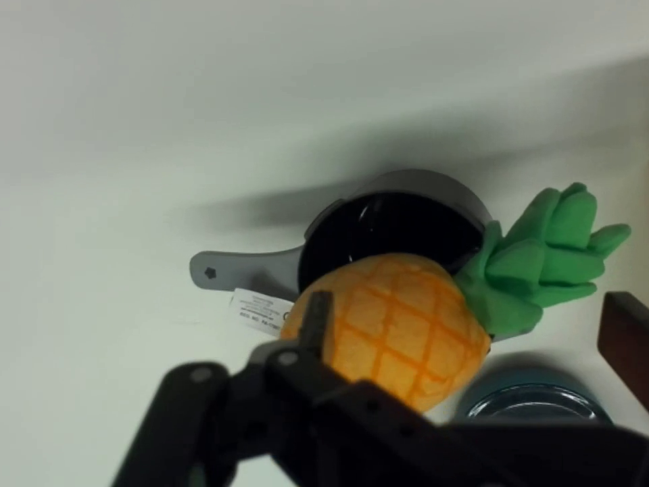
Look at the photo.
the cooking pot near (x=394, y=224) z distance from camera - 25.3 centimeters
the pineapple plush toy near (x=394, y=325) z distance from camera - 20.8 centimeters
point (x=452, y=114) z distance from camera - 31.7 centimeters
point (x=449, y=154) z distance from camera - 32.4 centimeters
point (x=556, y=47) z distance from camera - 29.5 centimeters
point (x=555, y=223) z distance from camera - 21.6 centimeters
